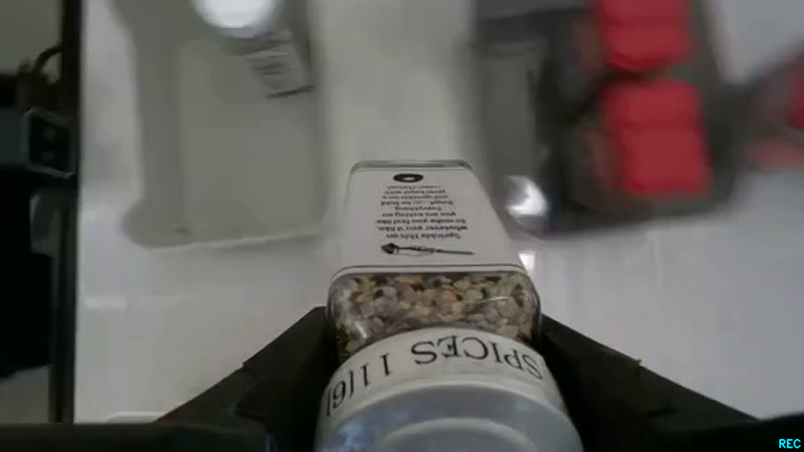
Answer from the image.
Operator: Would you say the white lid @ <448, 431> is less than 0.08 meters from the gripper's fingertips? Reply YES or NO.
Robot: YES
